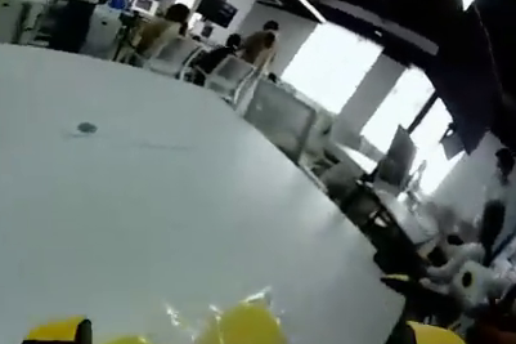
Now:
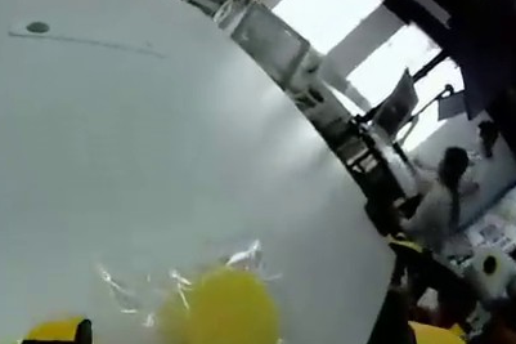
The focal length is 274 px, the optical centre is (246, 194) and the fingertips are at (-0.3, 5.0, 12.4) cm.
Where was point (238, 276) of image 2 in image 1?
[250, 307]
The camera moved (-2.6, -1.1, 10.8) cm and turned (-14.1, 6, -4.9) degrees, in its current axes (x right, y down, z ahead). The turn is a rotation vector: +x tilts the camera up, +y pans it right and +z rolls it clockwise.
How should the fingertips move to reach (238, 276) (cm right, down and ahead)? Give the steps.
Same point in image 1: (250, 307)
Lens distortion: too large to triangulate
Depth ≈ 18.8 cm
Right of the camera ≈ -0.6 cm
Down from the camera ≈ 5.8 cm
Offset = (right, down, depth) − fingertips = (-0.6, 5.8, 18.8) − (-0.3, 5.0, 12.4) = (-0.3, 0.8, 6.4) cm
If I closed now, would that point be between the fingertips? no
